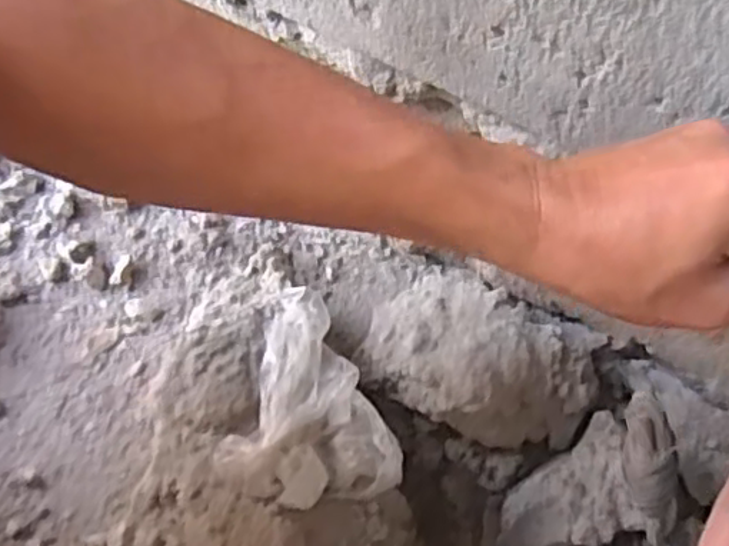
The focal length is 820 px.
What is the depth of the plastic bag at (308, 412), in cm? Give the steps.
Endpoints: (308, 289), (308, 510)
Real size: about 14.1 cm
Size in the image = 510 - 289 = 221 px
Depth = focal length * real size / size in the image = 820 * 14.1 / 221 = 52.3 cm
